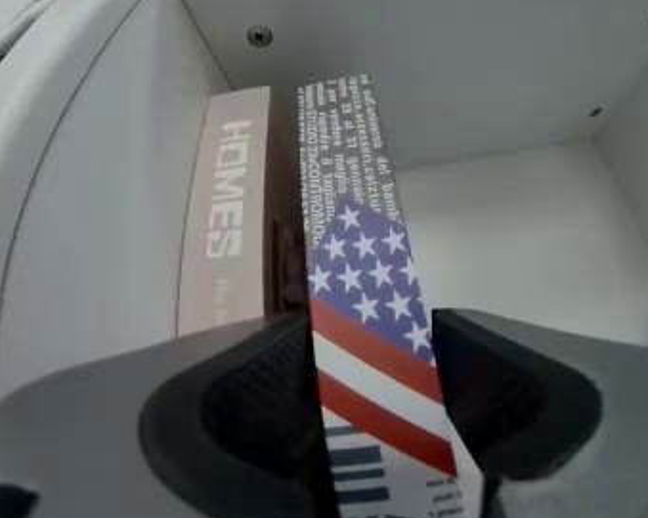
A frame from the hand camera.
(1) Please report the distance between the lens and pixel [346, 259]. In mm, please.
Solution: Around 95 mm.
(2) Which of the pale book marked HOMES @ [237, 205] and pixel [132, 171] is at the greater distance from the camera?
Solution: The pale book marked HOMES @ [237, 205] is deeper.
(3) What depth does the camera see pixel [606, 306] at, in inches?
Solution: 8.3 in or so.
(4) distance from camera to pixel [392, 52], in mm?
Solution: Around 146 mm.
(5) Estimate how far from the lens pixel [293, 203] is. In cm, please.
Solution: I'd estimate 17.2 cm.
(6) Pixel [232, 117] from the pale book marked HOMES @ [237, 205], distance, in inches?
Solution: About 2.1 in.
